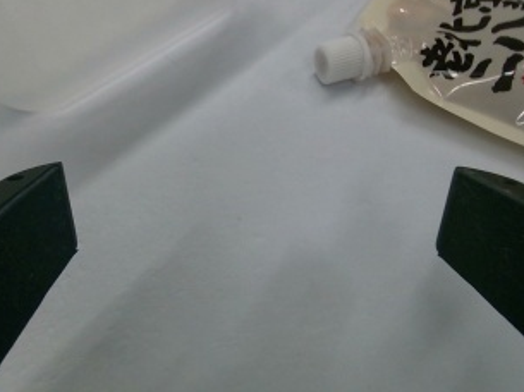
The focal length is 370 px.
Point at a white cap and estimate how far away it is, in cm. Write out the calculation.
Location: (342, 59)
Opposite edges: (317, 69), (369, 52)
Apparent size = sqrt((369 - 317)**2 + (69 - 52)**2) = 55 px
Actual size ~ 2.1 cm
Distance = focal length * actual size / apparent size = 370 * 2.1 / 55 = 14.1 cm
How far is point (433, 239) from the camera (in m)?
0.125
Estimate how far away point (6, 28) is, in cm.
12.5
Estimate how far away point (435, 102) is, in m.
0.145
